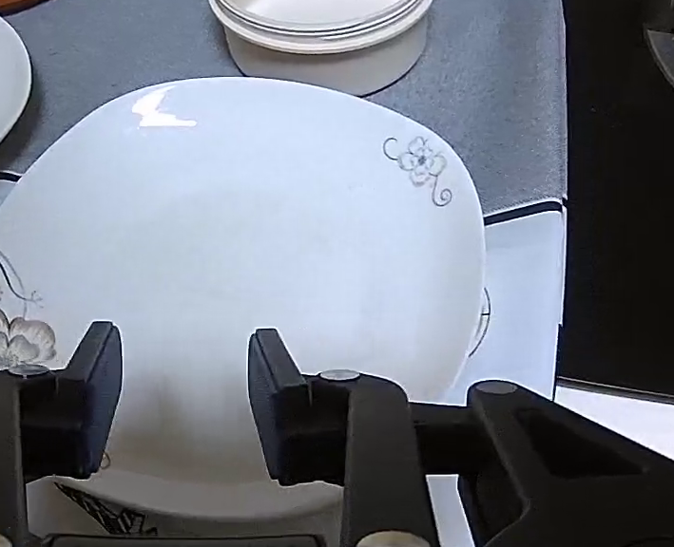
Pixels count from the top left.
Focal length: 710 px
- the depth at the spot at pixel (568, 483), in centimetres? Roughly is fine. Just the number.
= 7
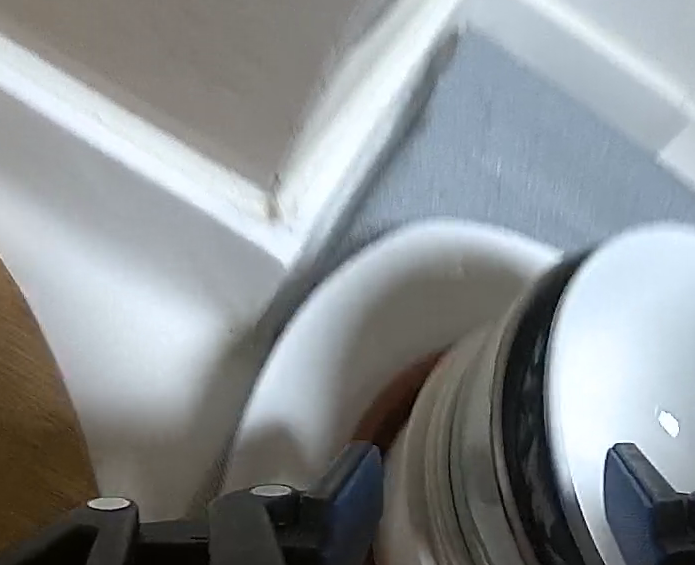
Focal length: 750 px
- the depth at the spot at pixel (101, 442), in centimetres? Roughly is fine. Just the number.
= 22
